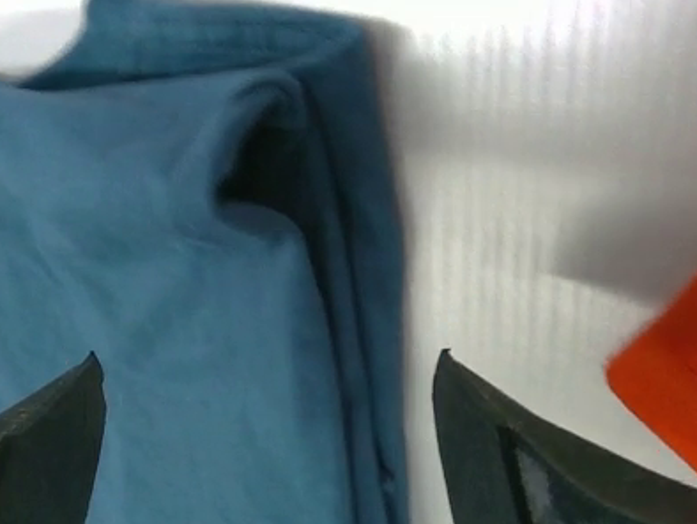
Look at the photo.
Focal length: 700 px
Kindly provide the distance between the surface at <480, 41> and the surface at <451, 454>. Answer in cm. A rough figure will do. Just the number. 9
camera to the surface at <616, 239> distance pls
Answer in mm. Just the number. 157
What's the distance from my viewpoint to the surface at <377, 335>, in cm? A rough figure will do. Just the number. 20
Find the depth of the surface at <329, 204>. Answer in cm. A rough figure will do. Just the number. 18
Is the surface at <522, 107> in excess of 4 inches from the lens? yes
